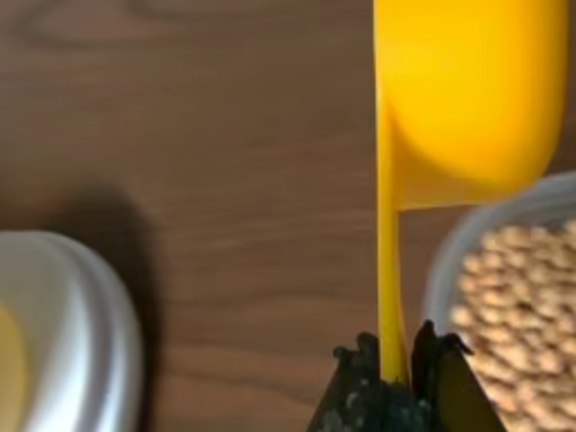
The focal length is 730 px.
- From this vantage point, how far off is point column 39, row 421? Roughly is fine.
- Approximately 32 cm.
- Point column 39, row 421 from point column 255, row 208, distance? Roughly is fine.
- Roughly 13 cm in a straight line.
- Kindly provide the distance between point column 241, row 203 and point column 433, row 113. Roughly is fine.
- Just about 26 cm.
- I'd like the distance from the camera to point column 241, row 203. Roughly is fine.
- I'd estimate 36 cm.
- Find out if point column 10, row 241 is farther than 20 cm from the camera
True or false?
- true
